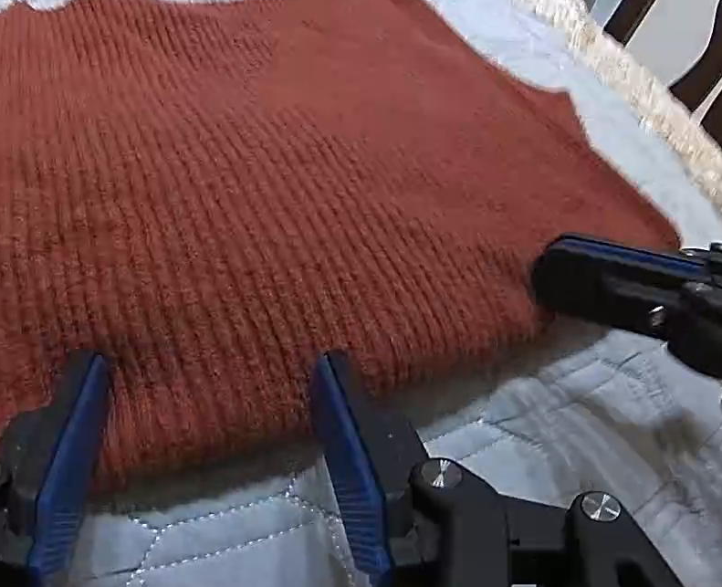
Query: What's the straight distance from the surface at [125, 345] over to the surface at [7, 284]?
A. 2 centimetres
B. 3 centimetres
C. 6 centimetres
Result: B.
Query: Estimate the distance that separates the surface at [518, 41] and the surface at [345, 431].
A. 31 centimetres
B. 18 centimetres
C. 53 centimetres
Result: A.
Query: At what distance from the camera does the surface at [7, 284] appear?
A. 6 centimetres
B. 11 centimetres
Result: B.
